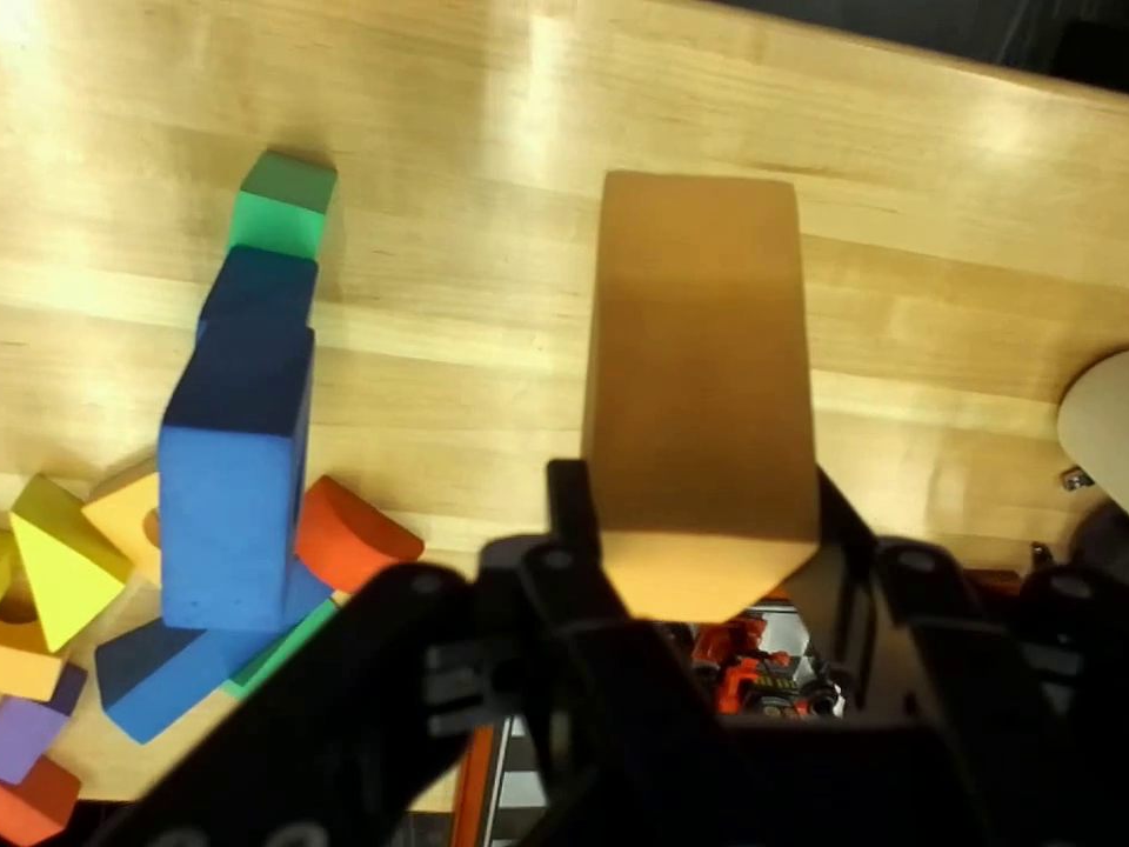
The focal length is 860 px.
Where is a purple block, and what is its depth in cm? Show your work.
Position in the image: (26, 721)
Endpoints: (1, 701), (54, 739)
Size in the image = √((54 - 1)² + (739 - 701)²) = 65 px
True size ≈ 4.0 cm
Distance from the camera = focal length × true size / size in the image = 860 × 4.0 / 65 = 52.9 cm
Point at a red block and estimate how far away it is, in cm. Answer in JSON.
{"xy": [20, 809], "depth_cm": 56.1}
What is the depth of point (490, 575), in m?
0.13
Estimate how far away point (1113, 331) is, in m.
0.53
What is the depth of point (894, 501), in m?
0.57
